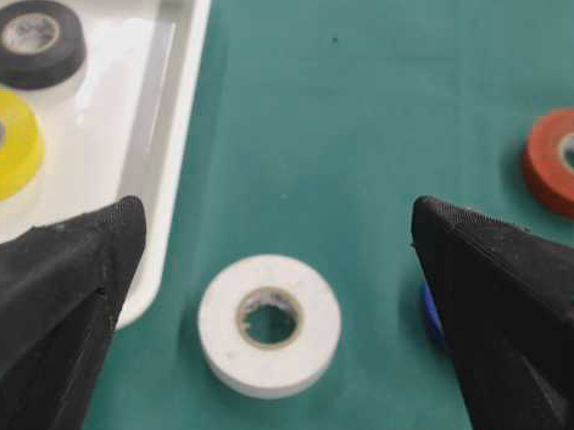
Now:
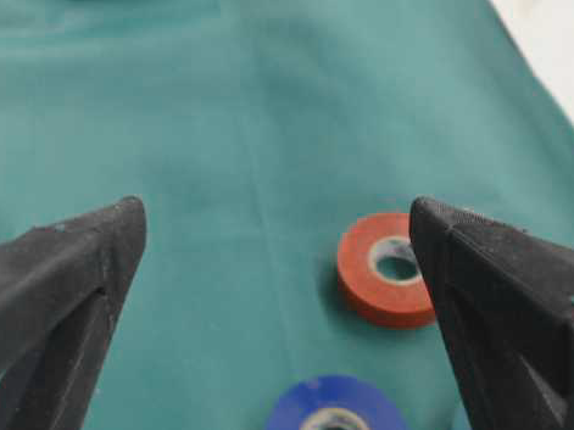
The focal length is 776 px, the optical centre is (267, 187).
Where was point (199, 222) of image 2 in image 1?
[398, 74]
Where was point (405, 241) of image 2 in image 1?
out of view
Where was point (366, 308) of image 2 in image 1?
[545, 191]
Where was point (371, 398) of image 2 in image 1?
hidden
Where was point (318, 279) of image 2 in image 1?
[502, 155]
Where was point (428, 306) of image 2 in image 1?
out of view
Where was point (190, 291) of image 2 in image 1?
[380, 135]
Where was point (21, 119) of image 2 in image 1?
out of view
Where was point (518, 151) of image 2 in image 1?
out of view
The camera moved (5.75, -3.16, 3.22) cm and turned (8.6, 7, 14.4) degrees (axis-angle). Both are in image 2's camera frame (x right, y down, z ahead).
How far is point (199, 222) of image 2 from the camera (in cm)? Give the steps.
In image 1: (398, 74)
Lens distortion: small
Corrected for the turn = (398, 74) rotated by (-8.6, -7, -14.4) degrees = (285, 174)
Disparity in x = 285 - 199 = 86 px
Pixels from centre = 285 - 267 = 18 px
Depth = (focal length * move right - pixels from centre * move ahead) / disparity = (776 * 5.75 - 18 * 3.22) / 86 = (4462 - 57.96) / 86 = 4404.04 / 86 = 51.2 cm
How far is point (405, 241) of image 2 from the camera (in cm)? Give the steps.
In image 1: out of view, so can't triangulate
Estimated depth ≈ 47.7 cm
